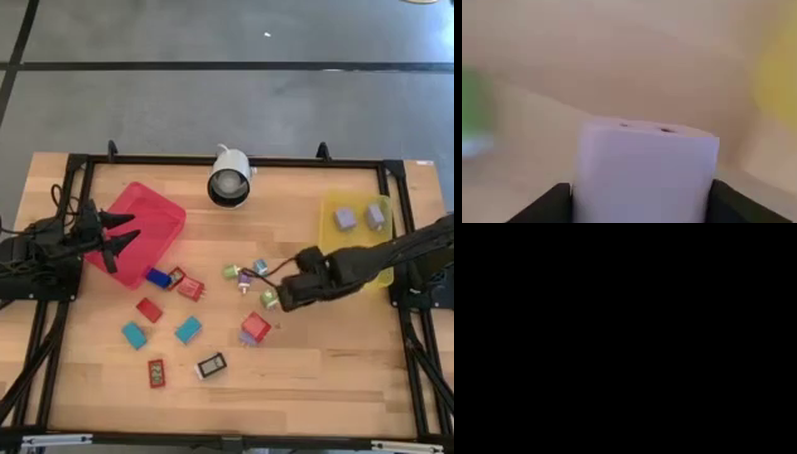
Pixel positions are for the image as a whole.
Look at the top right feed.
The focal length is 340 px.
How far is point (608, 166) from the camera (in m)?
0.09
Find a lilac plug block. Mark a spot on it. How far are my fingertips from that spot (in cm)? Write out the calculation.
Where the fingertips would meet: pixel (644, 199), depth ≈ 10.9 cm
Lilac plug block: pixel (642, 209), depth ≈ 9.3 cm
Forward = object depth − fingertip depth = 9.3 − 10.9 = -1.6 cm
Right of the fingertips ≈ -0.2 cm
Down from the fingertips ≈ 0.0 cm
Distance = √(forward² + right² + down²) = √((-1.6)² + (-0.2)² + 0.0²) = 1.6 cm
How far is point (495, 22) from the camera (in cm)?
15.9
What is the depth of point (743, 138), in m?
0.16
